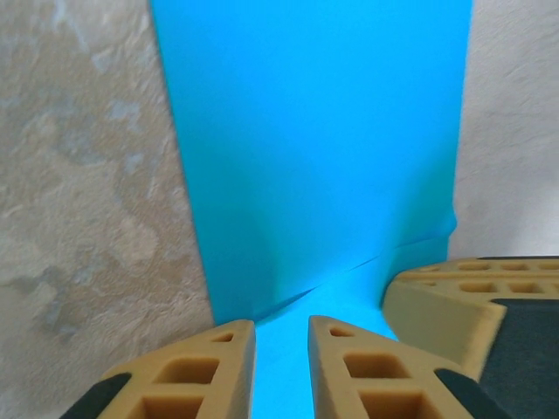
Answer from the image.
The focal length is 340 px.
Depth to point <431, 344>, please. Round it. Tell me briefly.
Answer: Point <431, 344> sits 10 cm from the camera.
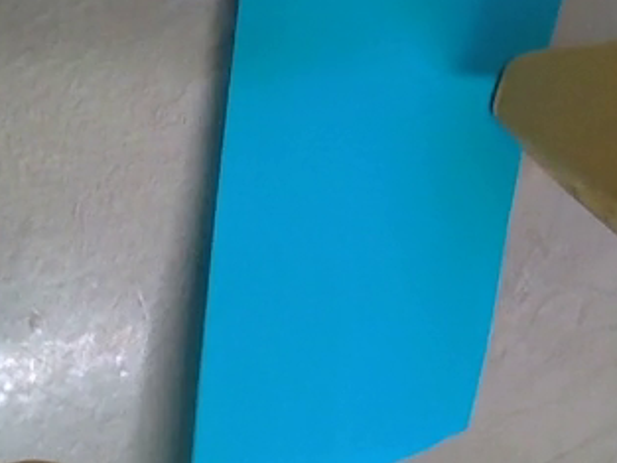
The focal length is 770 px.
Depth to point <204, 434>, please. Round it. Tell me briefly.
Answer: Point <204, 434> sits 15 cm from the camera.
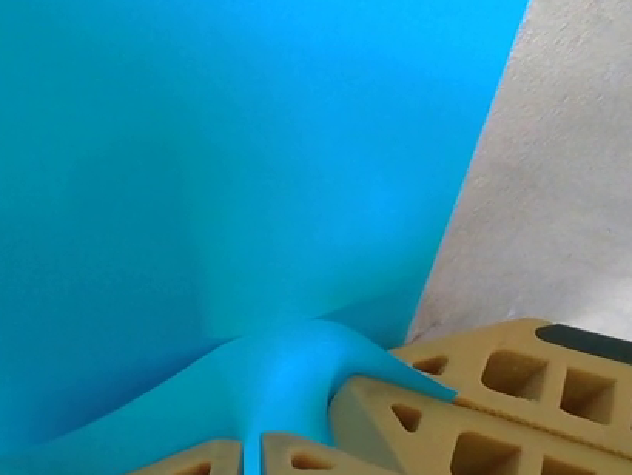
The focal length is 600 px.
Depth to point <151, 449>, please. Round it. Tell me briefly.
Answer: Point <151, 449> sits 8 cm from the camera.
